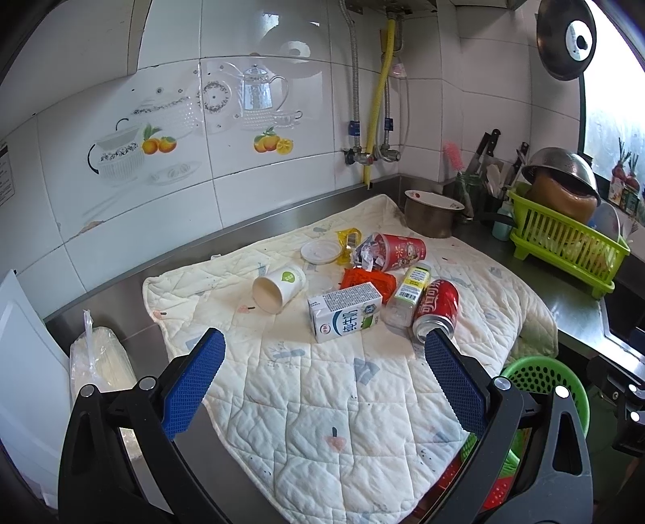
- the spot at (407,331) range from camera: 38.0 cm.
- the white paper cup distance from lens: 40.3 cm.
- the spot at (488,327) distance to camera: 36.2 cm.
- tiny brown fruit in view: NO.
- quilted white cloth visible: YES.
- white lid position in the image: (321,252)
